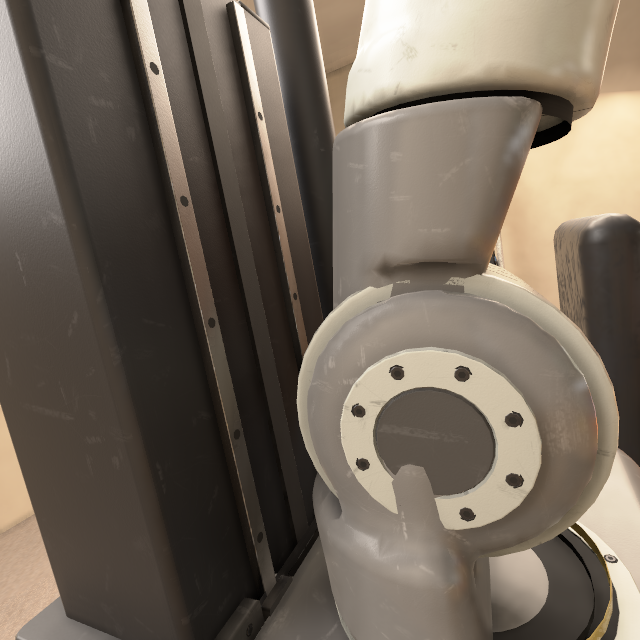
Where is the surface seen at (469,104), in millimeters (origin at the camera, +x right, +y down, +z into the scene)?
(47, -67, 122)

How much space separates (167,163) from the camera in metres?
0.18

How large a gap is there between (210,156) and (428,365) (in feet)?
0.55

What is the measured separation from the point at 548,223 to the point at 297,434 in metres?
3.31

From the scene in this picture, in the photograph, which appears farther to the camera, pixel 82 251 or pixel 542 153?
pixel 542 153

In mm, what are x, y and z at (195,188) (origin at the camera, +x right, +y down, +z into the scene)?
(-65, -69, 204)

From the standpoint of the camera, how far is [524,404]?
0.12 meters

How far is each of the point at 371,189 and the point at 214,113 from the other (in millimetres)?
128

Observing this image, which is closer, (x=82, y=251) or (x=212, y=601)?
(x=82, y=251)

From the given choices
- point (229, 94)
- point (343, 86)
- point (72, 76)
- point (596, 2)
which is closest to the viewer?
point (596, 2)

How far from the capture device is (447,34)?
12.4 cm

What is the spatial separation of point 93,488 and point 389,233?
0.17m

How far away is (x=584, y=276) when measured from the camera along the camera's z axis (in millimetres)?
647

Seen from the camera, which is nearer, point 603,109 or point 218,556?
point 218,556

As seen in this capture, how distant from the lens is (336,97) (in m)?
3.44

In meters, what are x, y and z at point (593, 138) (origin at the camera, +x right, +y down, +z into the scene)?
(1.915, -1.271, 2.740)

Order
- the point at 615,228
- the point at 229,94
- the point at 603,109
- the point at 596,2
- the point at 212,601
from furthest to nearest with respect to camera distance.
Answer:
the point at 603,109, the point at 615,228, the point at 229,94, the point at 212,601, the point at 596,2

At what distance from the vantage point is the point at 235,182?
9.06 inches

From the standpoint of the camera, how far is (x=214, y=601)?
187 mm

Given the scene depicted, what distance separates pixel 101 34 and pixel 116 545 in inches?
8.77

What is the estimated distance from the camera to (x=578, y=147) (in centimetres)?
278.7

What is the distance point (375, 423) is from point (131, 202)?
0.450 feet

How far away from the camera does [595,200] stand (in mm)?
2807
